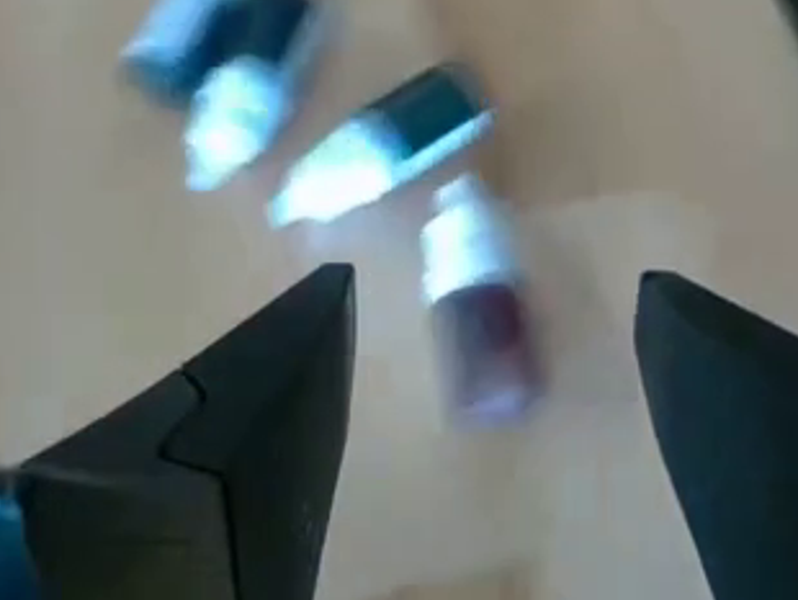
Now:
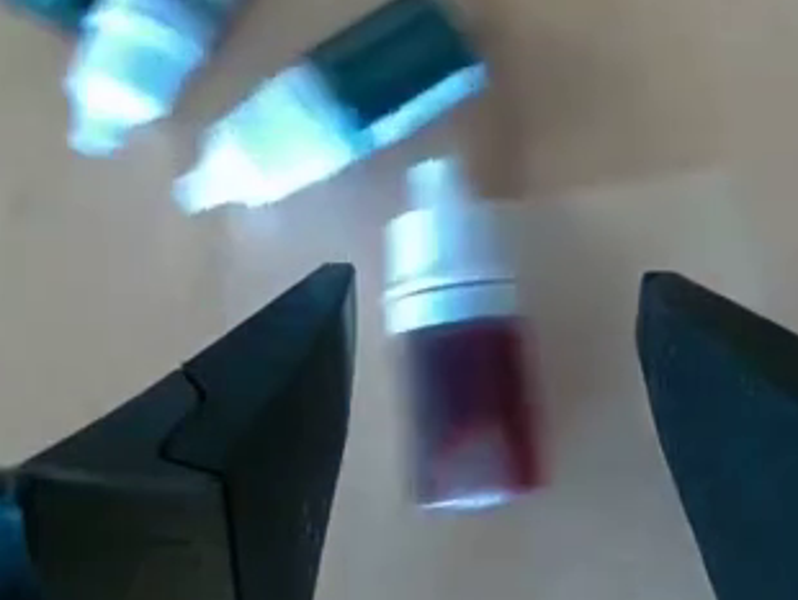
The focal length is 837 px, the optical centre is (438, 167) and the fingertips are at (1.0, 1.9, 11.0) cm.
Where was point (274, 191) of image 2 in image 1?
[338, 208]
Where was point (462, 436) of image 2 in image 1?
[483, 364]
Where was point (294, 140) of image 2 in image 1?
[358, 169]
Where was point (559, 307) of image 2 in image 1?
[552, 280]
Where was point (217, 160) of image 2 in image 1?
[299, 187]
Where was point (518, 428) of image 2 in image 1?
[525, 360]
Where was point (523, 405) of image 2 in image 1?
[527, 346]
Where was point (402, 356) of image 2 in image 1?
[440, 315]
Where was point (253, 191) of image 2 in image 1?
[323, 209]
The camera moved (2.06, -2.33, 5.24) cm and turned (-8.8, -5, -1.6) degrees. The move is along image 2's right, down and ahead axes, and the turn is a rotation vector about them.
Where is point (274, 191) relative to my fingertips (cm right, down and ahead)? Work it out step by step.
Match in image 1: (338, 208)
Lens distortion: small
Without the rotation = (338, 208) rotated by (8.8, 5, 1.6) degrees = (412, 77)
Parallax in x = 412 - 274 = 138 px
Pixels from centre = 412 - 438 = -26 px
Depth = (focal length * move right - pixels from centre * move ahead) / parallax = (837 * 2.06 - (-26) * 5.24) / 138 = (1724.22 - (-136.24)) / 138 = 1860.46 / 138 = 13.5 cm
Right of the camera = (x - centre x) * depth / focal length = (274 - 438) * 13.5 / 837 = -2.6 cm
Down from the camera = (y - centre y) * depth / focal length = (191 - 167) * 13.5 / 837 = 0.4 cm
From the fingertips = (right, down, depth) - fingertips = (-2.6, 0.4, 13.5) - (1.0, 1.9, 11.0) = (-3.6, -1.5, 2.5) cm
Would the fingertips close on that exact spot? no
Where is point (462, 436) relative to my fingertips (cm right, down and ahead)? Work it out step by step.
Match in image 1: (483, 364)
Lens distortion: small
Without the rotation = (483, 364) rotated by (8.8, 5, 1.6) degrees = (551, 235)
Parallax in y = 235 - 436 = -201 px
Pixels from centre = 235 - 167 = 68 px
Depth = (focal length * move down - pixels from centre * move ahead) / parallax = (837 * (-2.33) - 68 * 5.24) / (-201) = (-1950.21 - 356.32) / (-201) = -2306.53 / (-201) = 11.5 cm
Right of the camera = (x - centre x) * depth / focal length = (462 - 438) * 11.5 / 837 = 0.3 cm
Down from the camera = (y - centre y) * depth / focal length = (436 - 167) * 11.5 / 837 = 3.7 cm
From the fingertips = (right, down, depth) - fingertips = (0.3, 3.7, 11.5) - (1.0, 1.9, 11.0) = (-0.7, 1.8, 0.5) cm
Would the fingertips close on that exact spot? no
